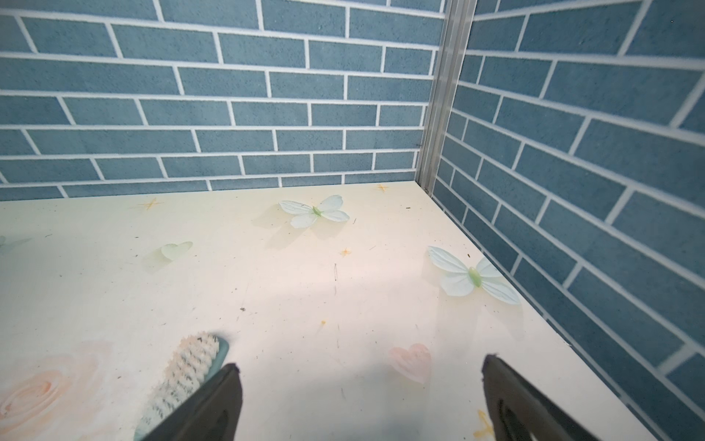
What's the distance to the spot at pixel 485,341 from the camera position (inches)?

9.4 inches.

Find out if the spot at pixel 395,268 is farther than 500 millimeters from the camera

No.

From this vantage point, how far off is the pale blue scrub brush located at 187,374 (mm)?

194 millimeters.

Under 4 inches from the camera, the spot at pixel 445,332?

No.

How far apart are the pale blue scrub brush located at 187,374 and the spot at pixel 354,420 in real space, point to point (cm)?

13.4 centimeters.

